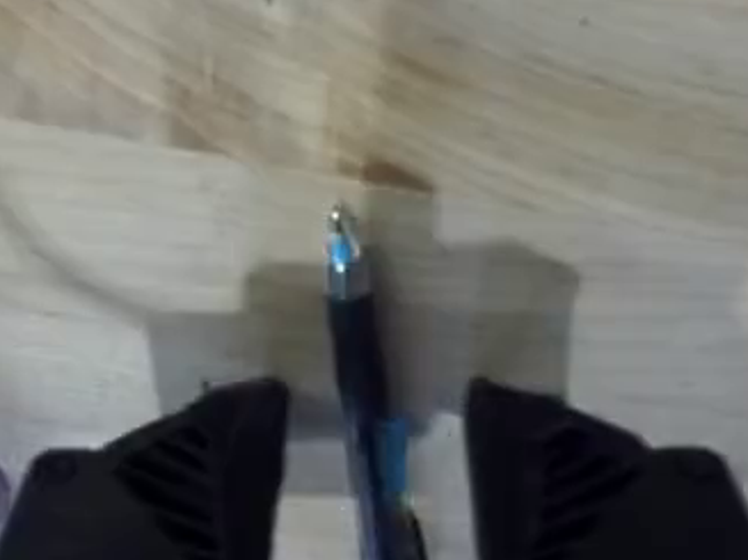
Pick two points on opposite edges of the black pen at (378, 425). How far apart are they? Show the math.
Real span ≈ 1.4 cm
Opposite edges: (346, 431), (402, 422)
Span in pixels = √((402 - 346)² + (431 - 422)²) = 57 px
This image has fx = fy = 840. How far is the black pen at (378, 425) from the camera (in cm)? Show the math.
Distance from the camera = focal length · real span / span in pixels = 840 · 1.4 / 57 = 20.6 cm
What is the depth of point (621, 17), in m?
0.16
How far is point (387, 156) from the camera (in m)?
0.17
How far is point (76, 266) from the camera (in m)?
0.19
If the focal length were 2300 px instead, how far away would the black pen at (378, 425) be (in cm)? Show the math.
Distance from the camera = focal length · real span / span in pixels = 2300 · 1.4 / 57 = 56.5 cm
